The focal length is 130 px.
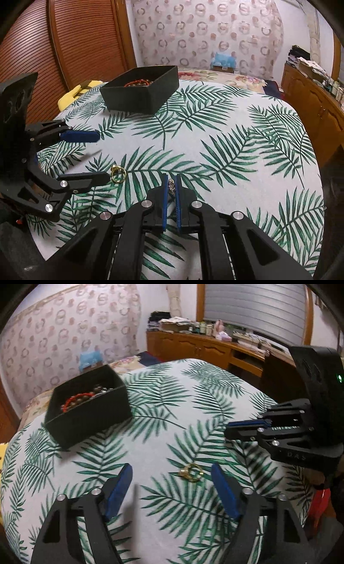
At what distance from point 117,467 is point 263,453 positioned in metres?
0.20

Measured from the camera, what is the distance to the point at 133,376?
0.29m

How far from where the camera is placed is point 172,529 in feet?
0.33

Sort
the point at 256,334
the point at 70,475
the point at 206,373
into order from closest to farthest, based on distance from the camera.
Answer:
the point at 70,475 → the point at 206,373 → the point at 256,334

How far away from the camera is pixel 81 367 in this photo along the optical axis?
1.40 m

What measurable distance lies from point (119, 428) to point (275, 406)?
22.6 centimetres

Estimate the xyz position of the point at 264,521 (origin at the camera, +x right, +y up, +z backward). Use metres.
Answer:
(0.103, -0.101, -0.094)

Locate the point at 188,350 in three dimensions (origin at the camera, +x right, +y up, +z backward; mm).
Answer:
(195, 960, -1378)

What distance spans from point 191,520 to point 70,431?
7.16 inches

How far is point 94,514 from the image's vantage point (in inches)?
2.01

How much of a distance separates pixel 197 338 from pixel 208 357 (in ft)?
0.86

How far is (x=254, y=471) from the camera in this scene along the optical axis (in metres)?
0.14

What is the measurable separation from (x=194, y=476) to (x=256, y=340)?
5.201ft

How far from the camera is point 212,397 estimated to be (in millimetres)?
244

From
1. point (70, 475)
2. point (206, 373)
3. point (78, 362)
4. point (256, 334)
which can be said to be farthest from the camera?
point (78, 362)

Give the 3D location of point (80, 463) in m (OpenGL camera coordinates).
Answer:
(-0.121, -0.043, -0.141)

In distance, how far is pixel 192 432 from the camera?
18.2 cm

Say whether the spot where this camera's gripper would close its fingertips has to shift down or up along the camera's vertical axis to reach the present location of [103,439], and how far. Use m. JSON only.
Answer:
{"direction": "up", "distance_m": 0.023}

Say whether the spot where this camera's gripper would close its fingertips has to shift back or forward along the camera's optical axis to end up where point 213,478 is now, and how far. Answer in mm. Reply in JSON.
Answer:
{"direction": "back", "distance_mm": 20}

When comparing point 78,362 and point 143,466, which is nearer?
point 143,466

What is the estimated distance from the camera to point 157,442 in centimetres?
16.9

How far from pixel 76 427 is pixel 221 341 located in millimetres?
1419

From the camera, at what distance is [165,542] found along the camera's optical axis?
0.09 metres

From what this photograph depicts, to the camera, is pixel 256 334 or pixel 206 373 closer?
pixel 206 373

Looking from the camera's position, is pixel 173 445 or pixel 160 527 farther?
pixel 173 445

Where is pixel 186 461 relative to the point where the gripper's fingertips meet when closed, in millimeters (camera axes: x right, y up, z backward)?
(17, -1, -21)

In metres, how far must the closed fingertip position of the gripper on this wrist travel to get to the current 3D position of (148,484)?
0.03
